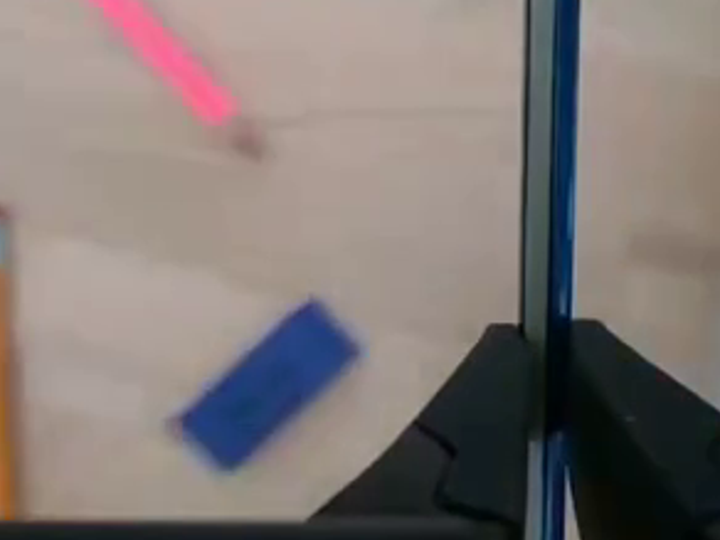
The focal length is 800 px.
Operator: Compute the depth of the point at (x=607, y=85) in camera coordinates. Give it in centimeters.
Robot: The point at (x=607, y=85) sits about 22.8 centimeters away.
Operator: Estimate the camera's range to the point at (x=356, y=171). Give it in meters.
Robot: The depth is 0.233 meters.
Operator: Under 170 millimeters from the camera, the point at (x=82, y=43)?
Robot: No
